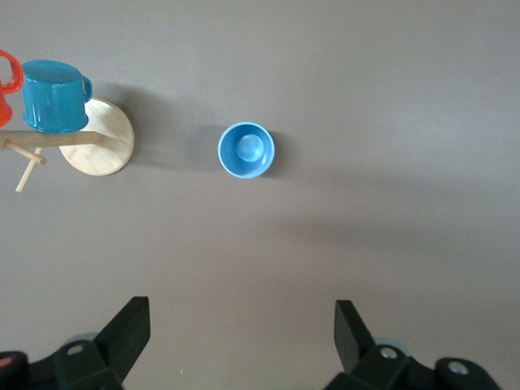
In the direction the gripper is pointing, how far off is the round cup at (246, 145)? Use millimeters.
I'd say 390 mm.
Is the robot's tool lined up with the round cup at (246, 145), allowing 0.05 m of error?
nope
